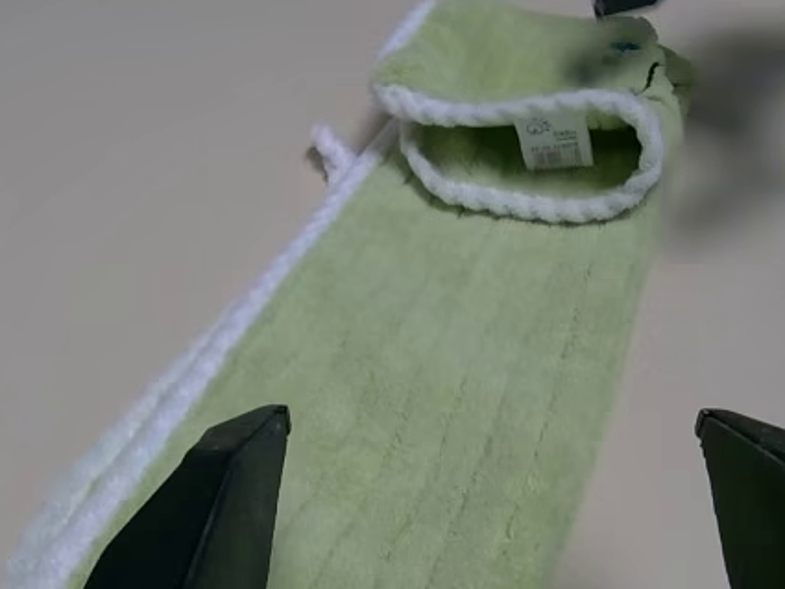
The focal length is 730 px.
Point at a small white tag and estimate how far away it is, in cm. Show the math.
Pixel: (545, 137)
Endpoints: (522, 146), (590, 137)
Apparent span = √((590 - 522)² + (146 - 137)²) = 69 px
Real span ≈ 2.6 cm
Distance from the camera = focal length · real span / apparent span = 730 · 2.6 / 69 = 27.5 cm
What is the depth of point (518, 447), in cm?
21.5
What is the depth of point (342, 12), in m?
0.444
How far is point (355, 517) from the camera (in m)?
0.201
